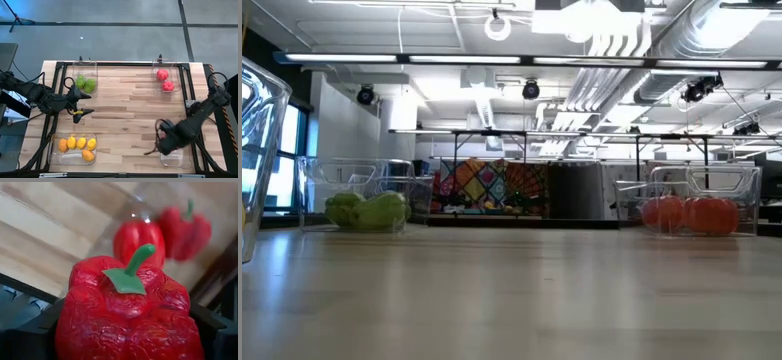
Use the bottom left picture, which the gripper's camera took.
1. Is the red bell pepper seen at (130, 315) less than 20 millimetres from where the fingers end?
No.
